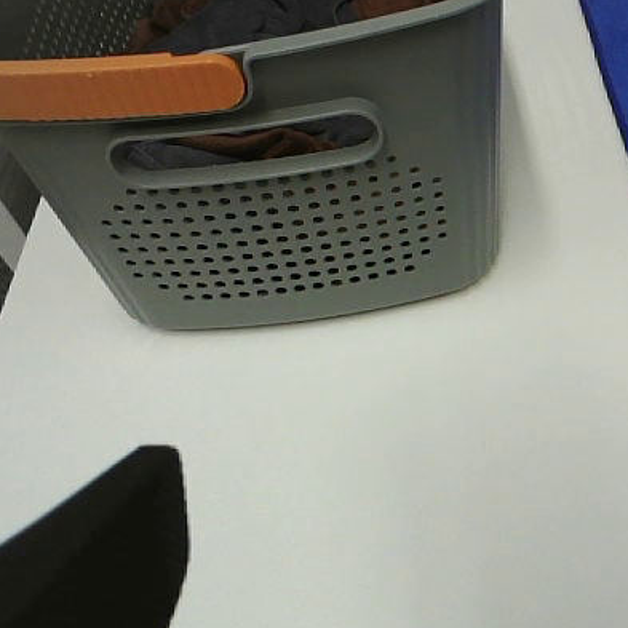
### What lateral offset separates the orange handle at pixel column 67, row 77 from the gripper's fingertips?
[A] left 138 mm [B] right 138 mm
A

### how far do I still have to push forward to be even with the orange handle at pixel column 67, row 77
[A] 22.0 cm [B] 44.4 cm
A

